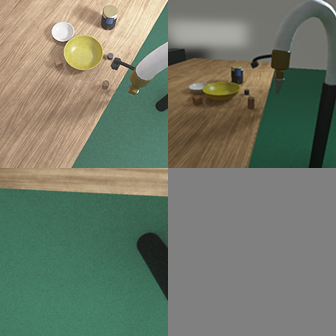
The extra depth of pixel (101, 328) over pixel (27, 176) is 110.7 cm.
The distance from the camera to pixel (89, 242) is 109.6 cm.
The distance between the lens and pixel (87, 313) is 123.4 cm.
